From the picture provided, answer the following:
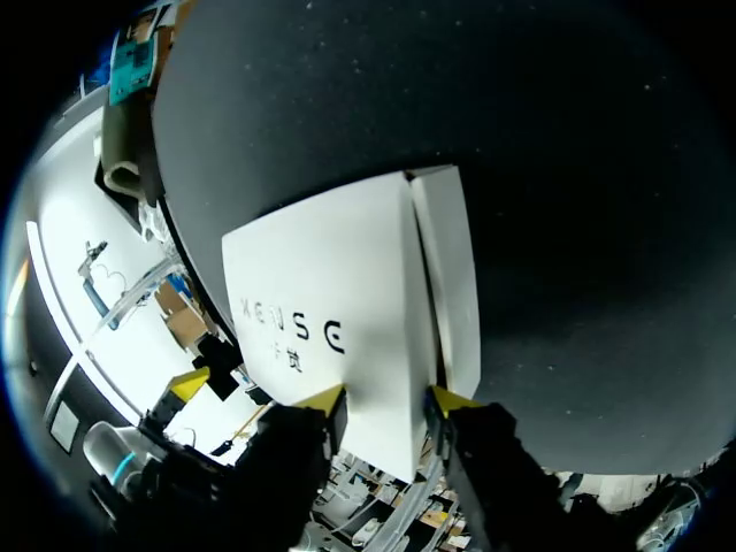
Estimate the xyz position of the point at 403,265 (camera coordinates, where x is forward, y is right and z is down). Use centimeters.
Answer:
(8.2, 0.7, -1.0)

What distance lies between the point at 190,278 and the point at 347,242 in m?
1.367

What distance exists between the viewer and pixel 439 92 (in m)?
0.070

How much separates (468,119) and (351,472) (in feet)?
14.050

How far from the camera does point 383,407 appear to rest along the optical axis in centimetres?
9.9

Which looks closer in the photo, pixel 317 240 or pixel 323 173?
pixel 317 240

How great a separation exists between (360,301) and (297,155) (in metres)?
0.110

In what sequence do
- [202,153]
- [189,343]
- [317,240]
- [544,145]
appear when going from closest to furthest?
1. [544,145]
2. [317,240]
3. [202,153]
4. [189,343]

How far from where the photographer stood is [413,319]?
3.34 inches

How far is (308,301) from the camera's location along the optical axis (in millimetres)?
112

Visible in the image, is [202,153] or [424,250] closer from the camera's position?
[424,250]

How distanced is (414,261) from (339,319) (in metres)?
0.041

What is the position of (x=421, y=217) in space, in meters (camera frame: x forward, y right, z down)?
(0.080, 0.013, -0.026)

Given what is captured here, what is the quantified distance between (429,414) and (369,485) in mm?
4351

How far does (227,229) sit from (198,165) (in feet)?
0.362

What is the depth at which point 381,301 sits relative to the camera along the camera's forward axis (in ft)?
0.284

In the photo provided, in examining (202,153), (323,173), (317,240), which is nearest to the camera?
(317,240)

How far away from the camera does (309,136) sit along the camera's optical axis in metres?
0.116

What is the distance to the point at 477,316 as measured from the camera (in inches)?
4.76

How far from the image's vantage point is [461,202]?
0.093 m

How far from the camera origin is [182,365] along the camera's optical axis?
2196 millimetres

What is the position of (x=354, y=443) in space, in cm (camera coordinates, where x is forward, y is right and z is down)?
(12.4, -1.7, 9.0)
